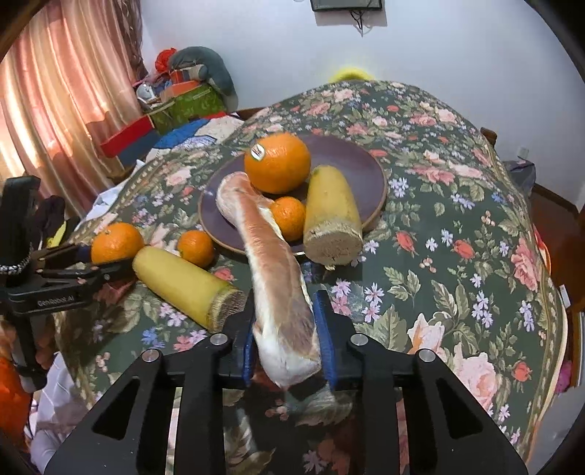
Prompt: What depth does the camera see the point at column 187, row 282 at in cm? No need to be exact. Use a full sentence.
Response: Relative to the camera, the point at column 187, row 282 sits at a depth of 14 cm.

Prompt: Is the point at column 320, row 394 farther from the camera than the point at column 99, row 166, or is it the other way around? Use a full sentence.
Response: Of the point at column 320, row 394 and the point at column 99, row 166, the more remote from the camera is the point at column 99, row 166.

Prompt: How far away does the point at column 285, row 87 sit from the point where this was shot in cm? No need to be exact. Use a full sentence.
Response: The z-distance from the camera to the point at column 285, row 87 is 128 cm.

Prompt: the point at column 351, row 66 vs the point at column 109, row 193, which is further away
Use a full sentence.
Response: Between the point at column 109, row 193 and the point at column 351, row 66, the one that lies farther from the camera is the point at column 351, row 66.

Prompt: how far apart the point at column 320, row 394 and the point at column 285, row 87
I need it in cm. No need to be exact. Use a full sentence.
Response: The estimated distance from the point at column 285, row 87 to the point at column 320, row 394 is 163 cm.

